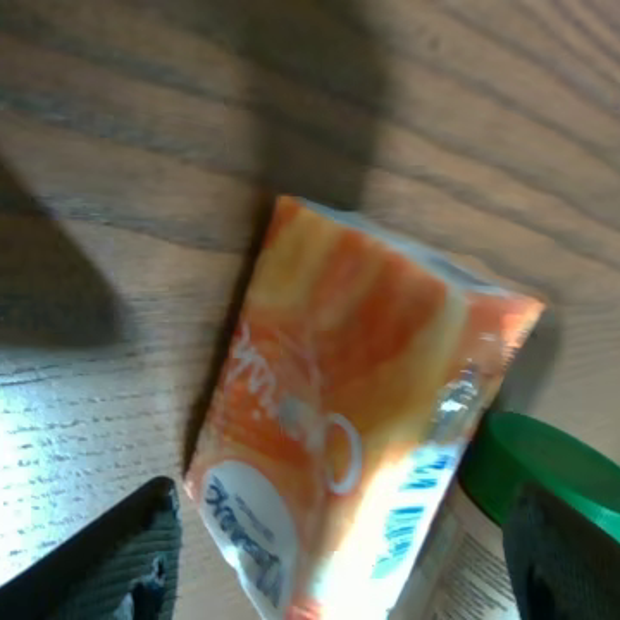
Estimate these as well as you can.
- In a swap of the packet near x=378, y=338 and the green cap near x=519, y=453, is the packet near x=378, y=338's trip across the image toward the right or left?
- Right
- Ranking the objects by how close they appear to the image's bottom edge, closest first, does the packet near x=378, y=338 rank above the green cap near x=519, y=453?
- No
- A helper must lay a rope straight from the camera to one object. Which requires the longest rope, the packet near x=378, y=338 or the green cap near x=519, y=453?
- The green cap
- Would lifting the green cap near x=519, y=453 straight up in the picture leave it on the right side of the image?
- Yes
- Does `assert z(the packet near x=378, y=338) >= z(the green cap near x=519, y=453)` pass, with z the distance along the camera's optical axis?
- No
